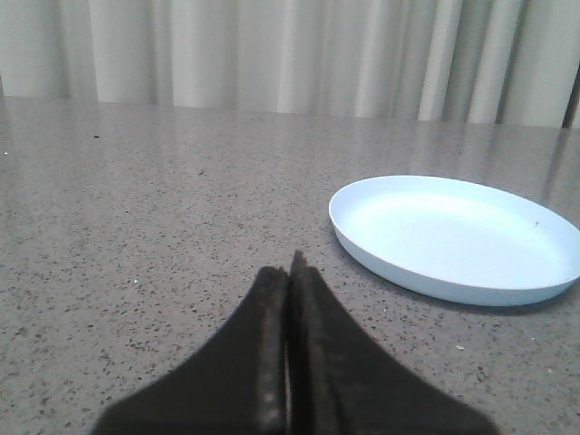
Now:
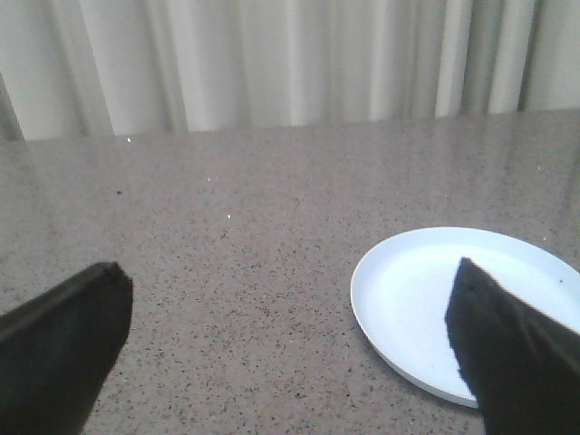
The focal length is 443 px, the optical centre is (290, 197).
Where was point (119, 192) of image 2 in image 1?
[96, 136]
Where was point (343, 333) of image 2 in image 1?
[318, 245]
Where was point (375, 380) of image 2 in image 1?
[349, 278]
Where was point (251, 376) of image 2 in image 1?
[219, 266]
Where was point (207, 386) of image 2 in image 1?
[172, 270]
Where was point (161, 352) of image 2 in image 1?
[125, 243]
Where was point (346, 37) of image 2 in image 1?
[339, 33]
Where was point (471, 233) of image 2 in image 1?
[450, 184]
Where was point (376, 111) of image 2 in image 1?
[361, 110]
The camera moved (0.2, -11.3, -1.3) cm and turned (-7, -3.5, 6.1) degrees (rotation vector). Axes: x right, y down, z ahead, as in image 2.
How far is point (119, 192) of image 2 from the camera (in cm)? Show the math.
Same point in image 1: (96, 136)
Lens distortion: small
With the camera's turn undone = (96, 136) rotated by (7, 3.5, -6.1) degrees = (115, 102)
Disparity in y = 102 − 192 = -90 px
Pixels from centre = 102 − 197 = -95 px
Depth = (focal length × move down − pixels from centre × move ahead) ÷ disparity = (443 × (-11.3) − (-95) × (-1.3)) ÷ (-90) = (-5005.9 − 123.5) ÷ (-90) = -5129.4 ÷ (-90) = 57.0 cm
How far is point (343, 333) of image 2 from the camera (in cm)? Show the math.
Same point in image 1: (318, 245)
Lens distortion: small
With the camera's turn undone = (318, 245) rotated by (7, 3.5, -6.1) degrees = (347, 186)
Disparity in y = 186 − 333 = -147 px
Pixels from centre = 186 − 197 = -11 px
Depth = (focal length × move down − pixels from centre × move ahead) ÷ disparity = (443 × (-11.3) − (-11) × (-1.3)) ÷ (-147) = (-5005.9 − 14.3) ÷ (-147) = -5020.2 ÷ (-147) = 34.2 cm
